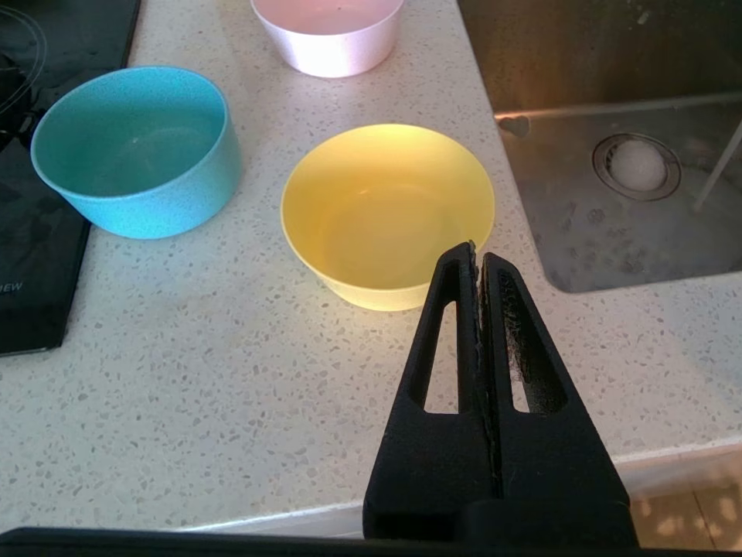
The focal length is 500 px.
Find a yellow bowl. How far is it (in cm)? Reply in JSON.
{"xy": [387, 208], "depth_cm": 33.4}
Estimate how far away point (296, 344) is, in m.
0.289
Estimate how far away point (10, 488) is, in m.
0.249
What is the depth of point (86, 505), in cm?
24.6
